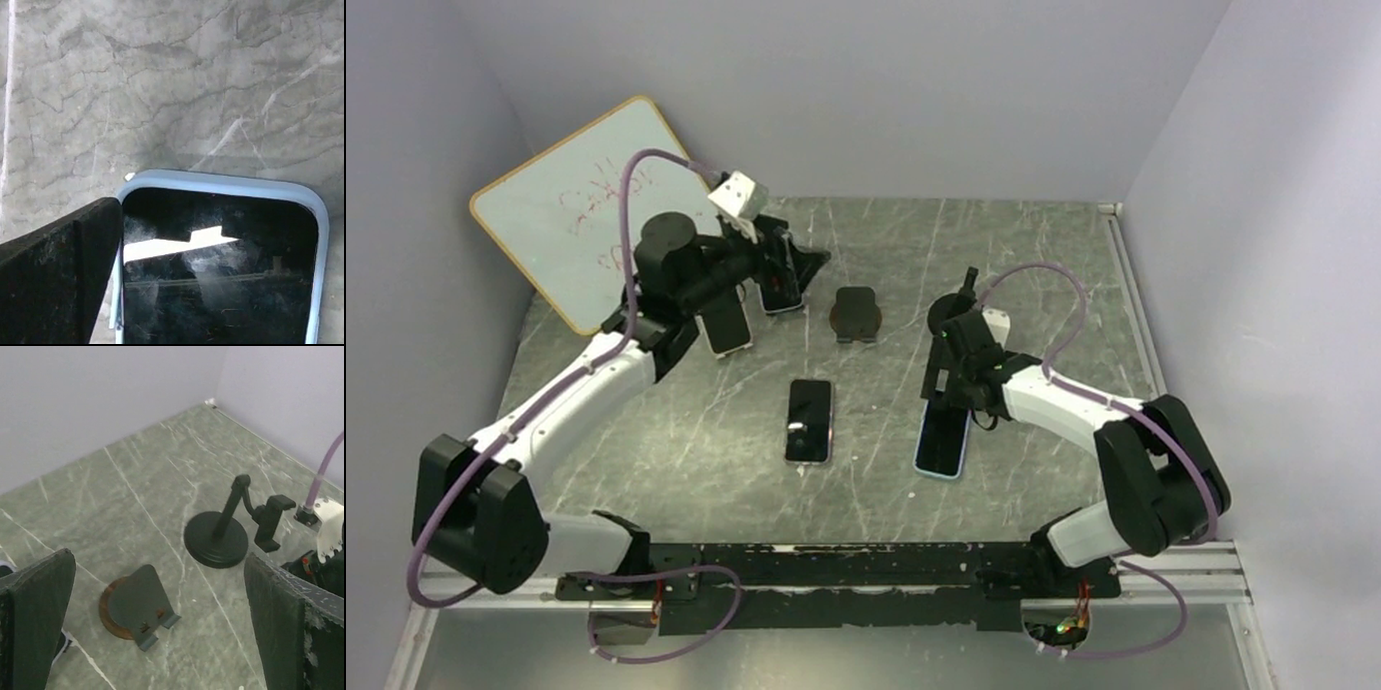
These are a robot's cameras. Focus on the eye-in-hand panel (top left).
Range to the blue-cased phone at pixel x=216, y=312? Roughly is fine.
0.17 metres.
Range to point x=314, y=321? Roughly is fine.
0.16 metres.
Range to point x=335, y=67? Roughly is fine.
0.14 metres.
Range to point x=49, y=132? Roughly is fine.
0.17 metres.
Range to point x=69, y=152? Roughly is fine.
0.17 metres.
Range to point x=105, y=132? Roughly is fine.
0.17 metres.
